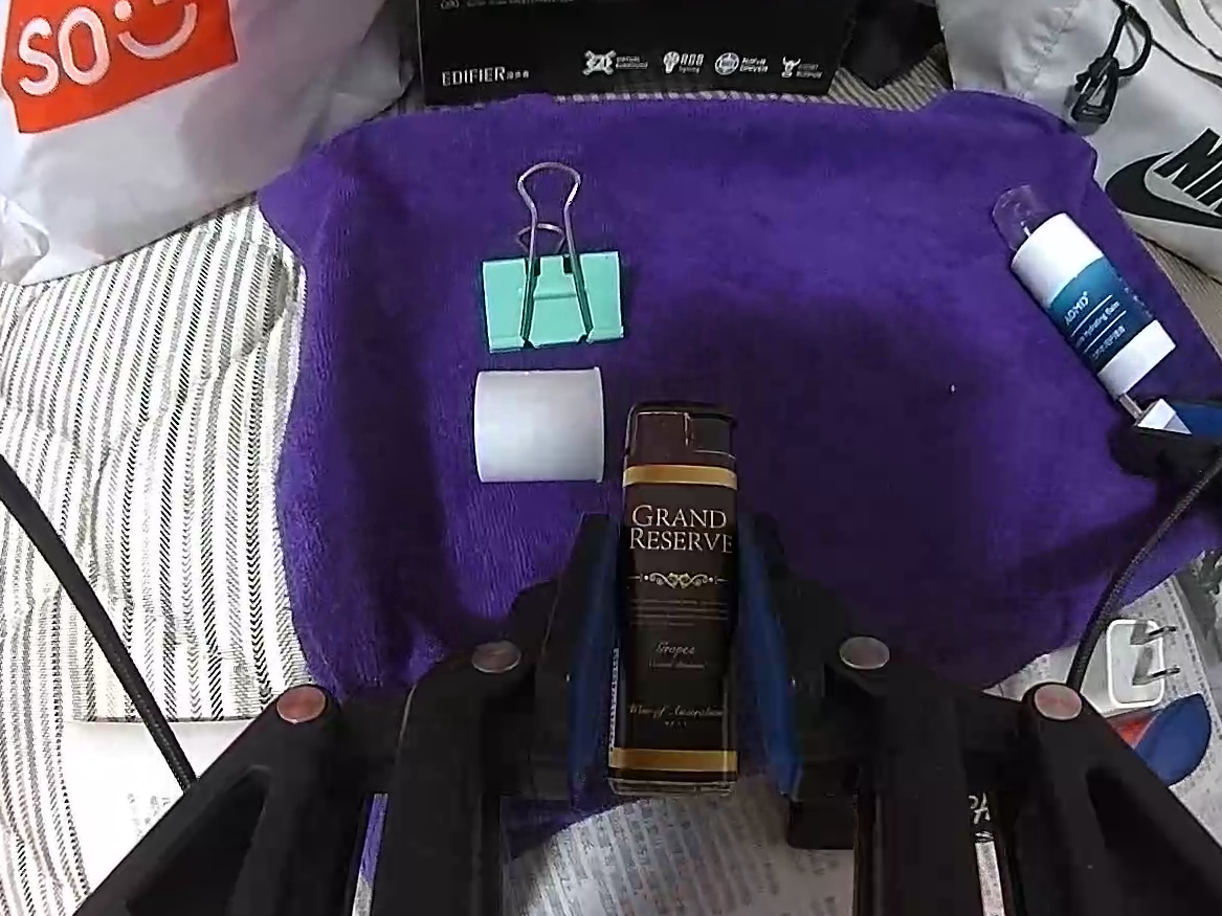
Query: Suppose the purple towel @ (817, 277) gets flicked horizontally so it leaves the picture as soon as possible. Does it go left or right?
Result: right
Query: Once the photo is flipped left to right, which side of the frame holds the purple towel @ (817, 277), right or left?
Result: left
